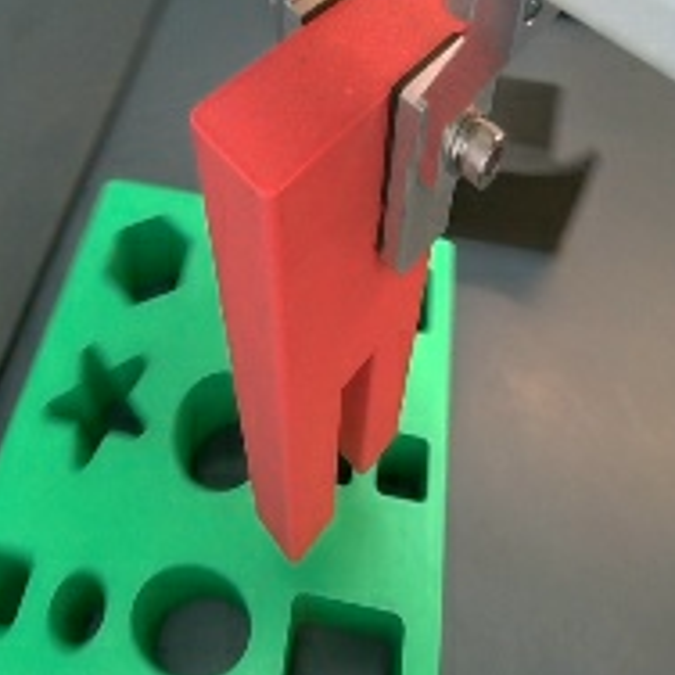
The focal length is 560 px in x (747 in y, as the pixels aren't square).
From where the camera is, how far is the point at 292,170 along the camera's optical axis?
103 millimetres

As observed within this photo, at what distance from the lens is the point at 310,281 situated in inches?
4.98

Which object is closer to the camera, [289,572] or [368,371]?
[368,371]

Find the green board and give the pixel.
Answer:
(98, 529)

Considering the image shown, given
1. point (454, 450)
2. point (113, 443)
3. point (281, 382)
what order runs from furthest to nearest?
point (454, 450) > point (113, 443) > point (281, 382)

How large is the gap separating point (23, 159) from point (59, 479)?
190mm

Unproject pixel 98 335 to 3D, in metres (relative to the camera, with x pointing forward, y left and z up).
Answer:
(0.316, 0.135, 0.001)

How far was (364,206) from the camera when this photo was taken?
0.424ft

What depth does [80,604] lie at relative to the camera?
0.28 meters

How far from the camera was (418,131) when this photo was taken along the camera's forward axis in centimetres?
11.3

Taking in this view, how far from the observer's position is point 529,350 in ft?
1.25

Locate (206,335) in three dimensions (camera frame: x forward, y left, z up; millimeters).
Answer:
(319, 74, 1)

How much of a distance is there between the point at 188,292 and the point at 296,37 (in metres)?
0.23

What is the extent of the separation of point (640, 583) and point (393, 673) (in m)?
0.15

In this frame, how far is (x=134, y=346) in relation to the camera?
31.4 cm

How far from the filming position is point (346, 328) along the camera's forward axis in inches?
5.99

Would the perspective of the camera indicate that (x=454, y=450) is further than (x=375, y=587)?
Yes

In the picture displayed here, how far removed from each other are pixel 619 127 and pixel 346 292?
16.85 inches
